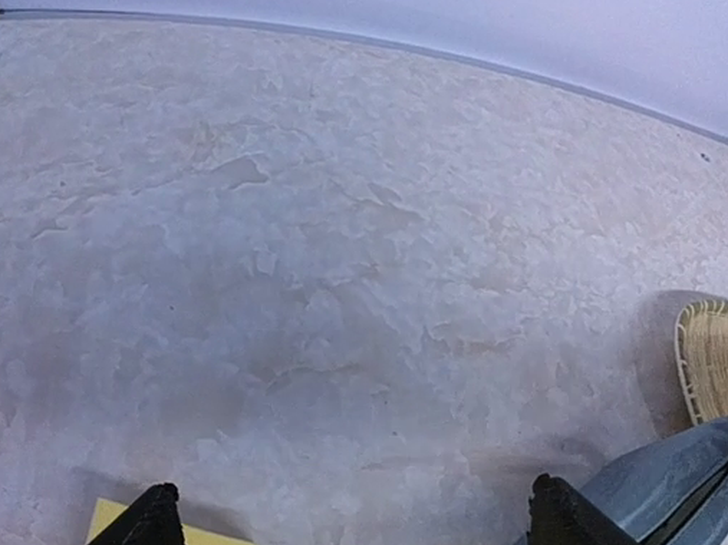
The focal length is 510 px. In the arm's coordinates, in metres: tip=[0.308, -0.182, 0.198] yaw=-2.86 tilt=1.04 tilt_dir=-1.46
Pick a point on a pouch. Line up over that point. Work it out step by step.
Pouch: pixel (666, 502)
Going straight down, the gripper lands at: (263, 530)
Gap right in the image ≈ 0.204 m
Gap up in the image ≈ -0.007 m, ignoring height (the point only appears above the landing spot because of the viewpoint)
Image right, in the arm's axes = (cos(yaw), sin(yaw)) = (cos(-2.86), sin(-2.86)) = (-0.961, -0.278)
Image up, in the arm's axes = (-sin(yaw), cos(yaw)) = (0.278, -0.961)
Move = gap right * image right + gap up * image up = 0.204 * (-0.961, -0.278) + (-0.007) * (0.278, -0.961) = (-0.198, -0.050) m
Target = tip + move = (0.308, -0.182) + (-0.198, -0.050) = (0.110, -0.232) m
Distance to move = sqrt((-0.198)^2 + (-0.050)^2) = 0.204 m
Already lined up (within 0.02 m)? 0.204 >= 0.02, so no
